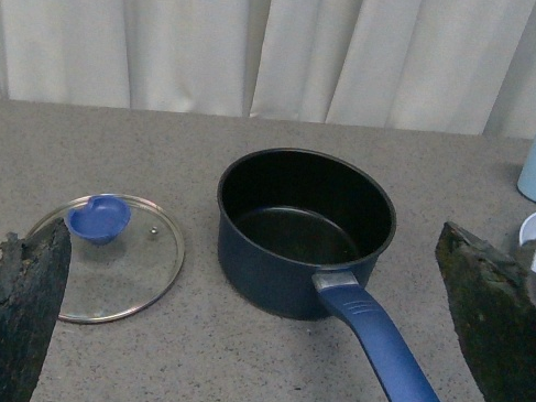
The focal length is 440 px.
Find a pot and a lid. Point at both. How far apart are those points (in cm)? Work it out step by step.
Pot: pixel (309, 224), depth ≈ 50.9 cm
Lid: pixel (118, 284), depth ≈ 42.7 cm
Gap in the image plane ≈ 21.0 cm
Depth gap = 50.9 - 42.7 = 8.2 cm
Total distance = √(gap in the image plane² + depth gap²) = √(21.0² + 8.2²) = 22.5 cm
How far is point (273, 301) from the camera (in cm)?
39.4
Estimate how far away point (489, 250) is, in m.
0.087
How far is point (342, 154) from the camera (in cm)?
64.8
